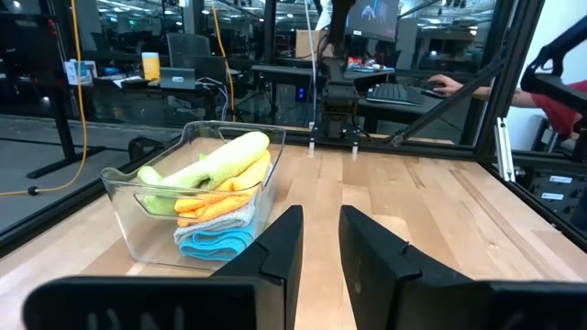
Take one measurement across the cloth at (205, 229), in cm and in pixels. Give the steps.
Real size ≈ 9.8 cm
Edges: (176, 241), (254, 210)
Size in pixels = √((254 − 176)² + (241 − 210)²) = 84 px
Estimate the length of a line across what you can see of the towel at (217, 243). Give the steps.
Real size ≈ 3.3 cm
Edges: (215, 231), (220, 259)
Size in pixels = √((220 − 215)² + (259 − 231)²) = 28 px
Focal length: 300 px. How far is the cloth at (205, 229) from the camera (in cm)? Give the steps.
Distance from the camera = focal length × real size / size in pixels = 300 × 9.8 / 84 = 35.0 cm
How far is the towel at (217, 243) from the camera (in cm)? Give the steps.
Distance from the camera = focal length × real size / size in pixels = 300 × 3.3 / 28 = 35.4 cm
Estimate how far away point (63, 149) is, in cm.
295.9
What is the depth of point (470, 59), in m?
2.803
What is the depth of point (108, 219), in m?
0.416
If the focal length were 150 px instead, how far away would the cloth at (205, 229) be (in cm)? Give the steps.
Distance from the camera = focal length × real size / size in pixels = 150 × 9.8 / 84 = 17.5 cm
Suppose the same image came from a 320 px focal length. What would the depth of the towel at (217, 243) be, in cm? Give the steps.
Distance from the camera = focal length × real size / size in pixels = 320 × 3.3 / 28 = 37.7 cm
